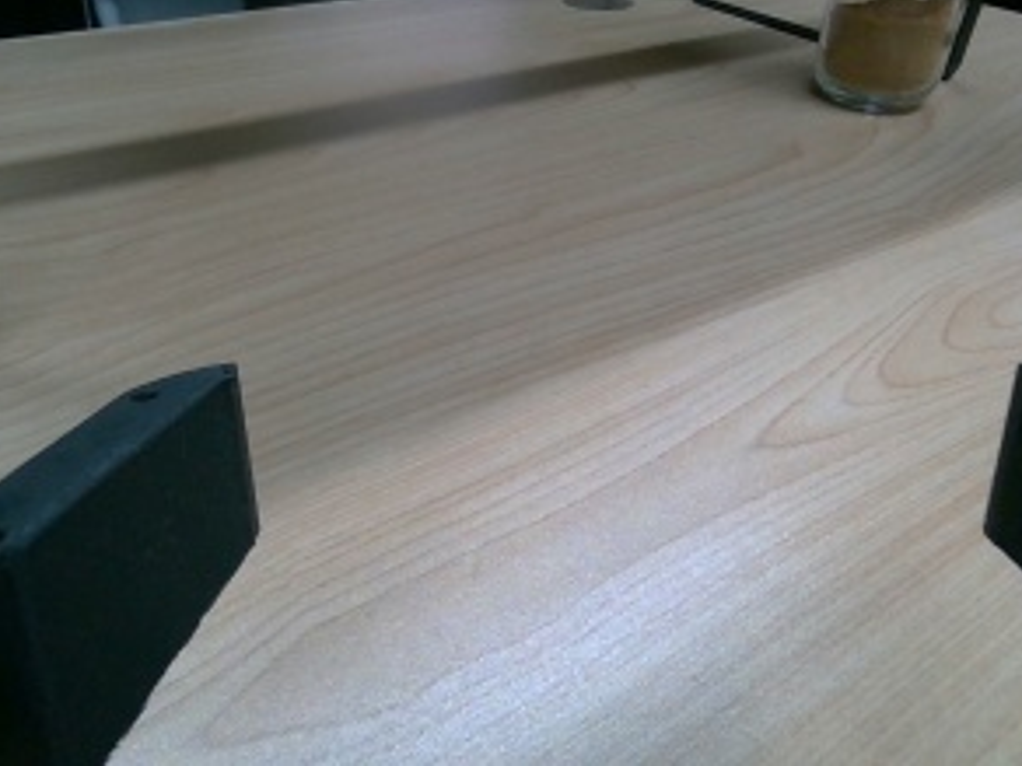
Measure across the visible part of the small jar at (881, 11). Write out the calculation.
Actual size ≈ 8.3 cm
Edge pixels: (826, 0), (967, 28)
Apparent size = sqrt((967 - 826)^2 + (28 - 0)^2) = 144 px
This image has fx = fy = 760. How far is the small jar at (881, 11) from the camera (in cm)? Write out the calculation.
Depth = focal length * actual size / apparent size = 760 * 8.3 / 144 = 43.8 cm
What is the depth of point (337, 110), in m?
0.45
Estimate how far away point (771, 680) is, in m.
0.16
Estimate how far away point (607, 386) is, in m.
0.24
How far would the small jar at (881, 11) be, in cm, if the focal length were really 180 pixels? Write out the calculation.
Depth = focal length * actual size / apparent size = 180 * 8.3 / 144 = 10.4 cm
